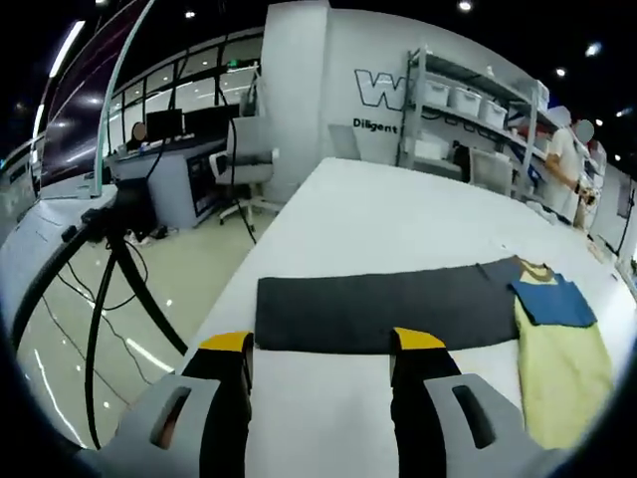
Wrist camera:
The spot at pixel (197, 296) vs the dark template at (388, 309): how much deeper into the scene is the first, in centimetres? Tell me briefly. -> Around 89.5 cm deeper.
The spot at pixel (370, 127) vs the spot at pixel (221, 154): how much deeper into the scene is the first, in centimetres? Tell me briefly. -> Around 53.0 cm deeper.
The spot at pixel (396, 181) vs the spot at pixel (477, 272): how much deeper into the scene is the first, in centimetres? Tell me briefly. -> Around 38.3 cm deeper.
Give me the depth of the spot at pixel (264, 140). Answer in centimetres. Answer in a sentence. -> The spot at pixel (264, 140) sits about 180.1 cm away.
Determine whether the spot at pixel (481, 171) is located at a distance greater than 230 cm from the camera. -> No.
Please estimate how far the dark template at (388, 309) lies from the spot at pixel (197, 296). Answer in centimetres. Answer in a sentence. -> I get 126.0 cm.
Measure how far the spot at pixel (264, 140) and the spot at pixel (477, 272) are from each other. Answer in centimetres. Tell me briefly. -> Somewhere around 199.1 cm.
